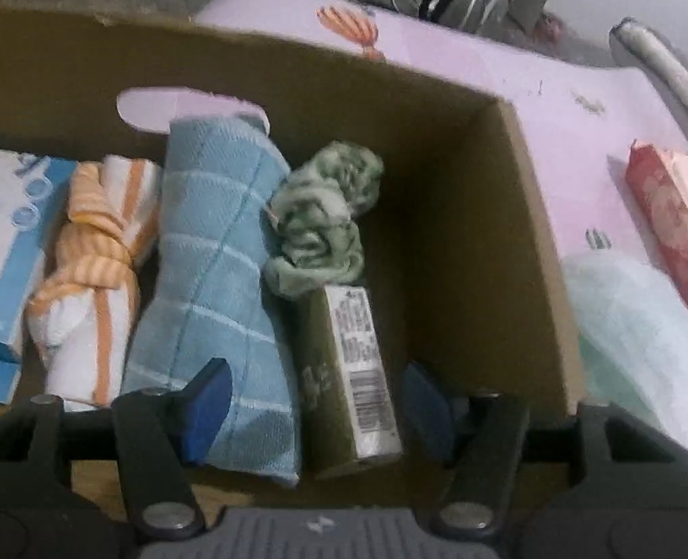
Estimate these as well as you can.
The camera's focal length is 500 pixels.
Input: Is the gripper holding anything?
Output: No, its fingers are open and nothing is gripped between them.
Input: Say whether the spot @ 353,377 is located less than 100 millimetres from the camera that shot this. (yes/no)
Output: no
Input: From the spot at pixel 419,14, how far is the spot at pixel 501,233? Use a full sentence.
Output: The straight-line distance between the spot at pixel 419,14 and the spot at pixel 501,233 is 1407 millimetres.
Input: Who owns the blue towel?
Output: Can't tell from the photo.
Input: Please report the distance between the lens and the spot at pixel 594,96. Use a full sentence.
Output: The camera sees the spot at pixel 594,96 at a depth of 532 millimetres.
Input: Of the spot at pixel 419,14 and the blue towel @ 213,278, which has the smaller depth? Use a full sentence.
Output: Between the spot at pixel 419,14 and the blue towel @ 213,278, the one that comes first in depth is the blue towel @ 213,278.
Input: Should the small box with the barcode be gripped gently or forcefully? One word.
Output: Gently
